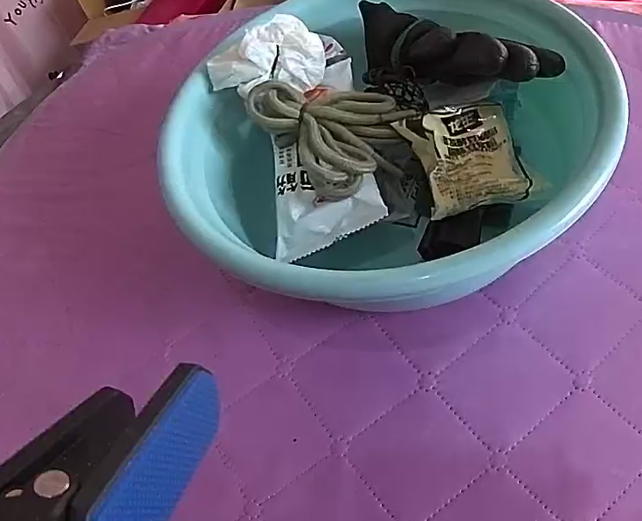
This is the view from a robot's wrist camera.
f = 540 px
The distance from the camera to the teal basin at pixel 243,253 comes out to 9.5 inches.
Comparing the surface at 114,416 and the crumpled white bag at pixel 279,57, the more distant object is the crumpled white bag at pixel 279,57.
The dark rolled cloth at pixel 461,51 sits 11.7 inches from the camera.
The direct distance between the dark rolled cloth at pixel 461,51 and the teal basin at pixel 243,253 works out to 7.1 inches.
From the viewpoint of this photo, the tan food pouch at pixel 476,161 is 11.5 inches away.
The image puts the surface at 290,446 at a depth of 11.3 inches.
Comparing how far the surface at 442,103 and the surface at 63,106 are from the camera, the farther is the surface at 63,106.
